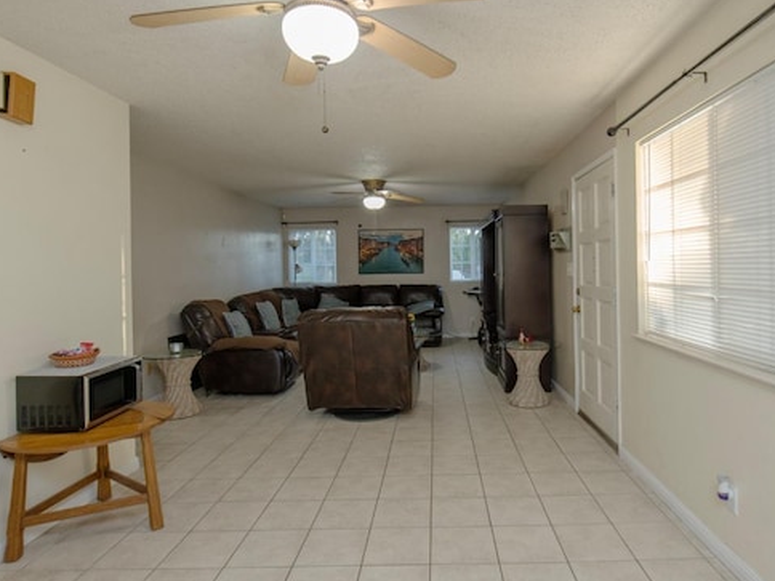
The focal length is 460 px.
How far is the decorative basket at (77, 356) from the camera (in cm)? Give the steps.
Edges: (48, 360), (99, 354)
Actual size ≈ 25.4 cm
Size in pixels = sqrt((99 - 48)^2 + (360 - 354)^2) = 51 px
Depth = focal length * actual size / size in pixels = 460 * 25.4 / 51 = 229.1 cm
